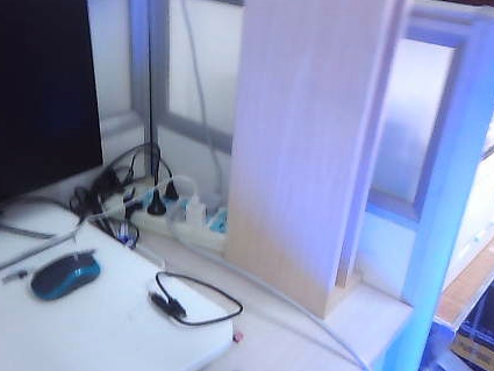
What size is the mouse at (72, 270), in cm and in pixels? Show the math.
True size ≈ 9.2 cm
Opposite edges: (33, 291), (94, 260)
Size in the image = sqrt((94 - 33)^2 + (291 - 260)^2) = 68 px
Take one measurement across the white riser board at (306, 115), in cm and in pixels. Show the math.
True size ≈ 20.5 cm
Opposite edges: (237, 96), (380, 136)
Size in the image = sqrt((380 - 237)^2 + (136 - 96)^2) = 148 px
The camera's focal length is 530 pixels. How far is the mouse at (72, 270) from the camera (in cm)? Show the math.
Distance = focal length * true size / size in the image = 530 * 9.2 / 68 = 71.7 cm
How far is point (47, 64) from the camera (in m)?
0.76
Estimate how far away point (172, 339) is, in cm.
67.7
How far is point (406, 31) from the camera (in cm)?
68.4
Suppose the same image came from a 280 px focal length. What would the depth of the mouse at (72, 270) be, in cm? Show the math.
Distance = focal length * true size / size in the image = 280 * 9.2 / 68 = 37.9 cm
